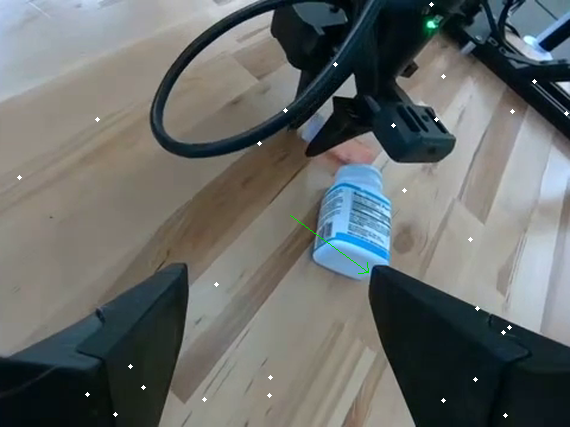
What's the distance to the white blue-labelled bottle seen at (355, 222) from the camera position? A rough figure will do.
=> 28 centimetres
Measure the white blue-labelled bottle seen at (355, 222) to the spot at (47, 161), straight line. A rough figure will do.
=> 21 centimetres
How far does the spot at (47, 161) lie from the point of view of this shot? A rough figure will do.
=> 23 centimetres
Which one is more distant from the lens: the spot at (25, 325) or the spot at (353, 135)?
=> the spot at (353, 135)
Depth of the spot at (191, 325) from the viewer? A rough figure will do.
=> 23 centimetres
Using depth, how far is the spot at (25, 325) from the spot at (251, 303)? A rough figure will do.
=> 13 centimetres
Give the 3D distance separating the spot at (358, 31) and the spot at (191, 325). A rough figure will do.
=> 19 centimetres
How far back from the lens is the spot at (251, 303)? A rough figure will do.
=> 26 centimetres
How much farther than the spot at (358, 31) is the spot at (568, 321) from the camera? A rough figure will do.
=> 19 centimetres
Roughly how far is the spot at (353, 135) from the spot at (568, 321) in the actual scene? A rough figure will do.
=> 30 centimetres
